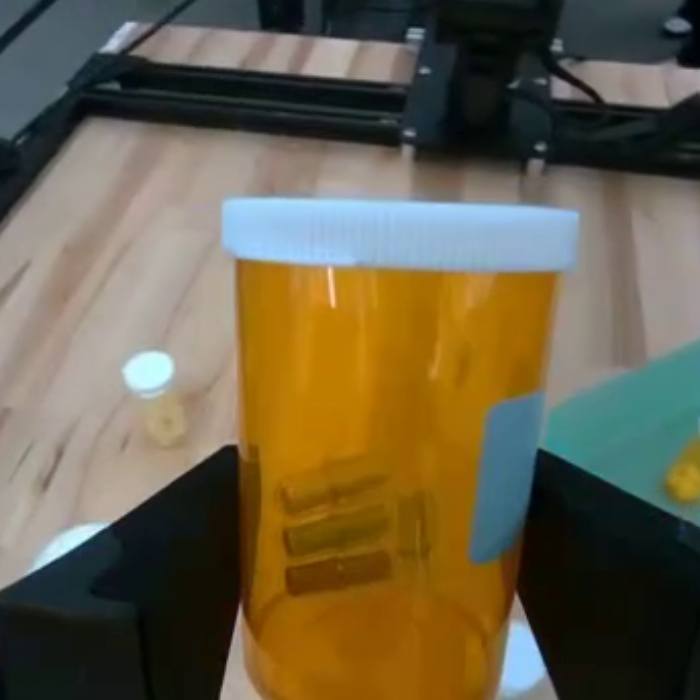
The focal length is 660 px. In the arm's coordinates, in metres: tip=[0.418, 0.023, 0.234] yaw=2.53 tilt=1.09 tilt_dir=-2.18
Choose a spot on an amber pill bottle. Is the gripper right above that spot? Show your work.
Amber pill bottle: at (388, 452)
Going straight down, the gripper lands at: (369, 470)
Offset right in the picture ≈ 0.000 m
Offset up in the picture ≈ -0.016 m, ignoring height (the point only appears above the landing spot because of the viewpoint)
Picture right, in the arm's axes = (cos(yaw), sin(yaw)) = (cos(2.53), sin(2.53)) = (-0.819, 0.574)
Picture up, in the arm's axes = (-sin(yaw), cos(yaw)) = (-0.574, -0.819)
Move = offset right × picture right + offset up × picture up = 0.000 × (-0.819, 0.574) + (-0.016) × (-0.574, -0.819) = (0.009, 0.013) m
New position = tip + move = (0.418, 0.023) + (0.009, 0.013) = (0.427, 0.036) m
Length of the move = √(0.009² + 0.013²) = 0.016 m
Lined up (within 0.02 m)? 0.016 < 0.02, so yes
